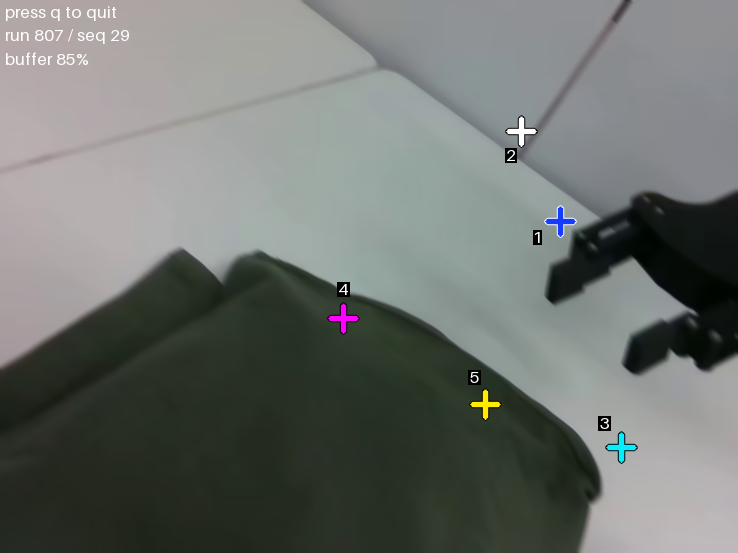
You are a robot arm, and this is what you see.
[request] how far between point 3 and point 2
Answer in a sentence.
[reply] I get 0.396 m.
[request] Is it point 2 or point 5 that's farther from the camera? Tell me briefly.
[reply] point 2
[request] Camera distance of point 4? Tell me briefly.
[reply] Close to 0.363 m.
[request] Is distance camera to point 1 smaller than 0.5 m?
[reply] No
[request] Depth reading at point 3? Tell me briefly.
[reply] Somewhere near 0.468 m.
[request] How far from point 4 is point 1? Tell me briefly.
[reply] Around 0.393 m, point to point.
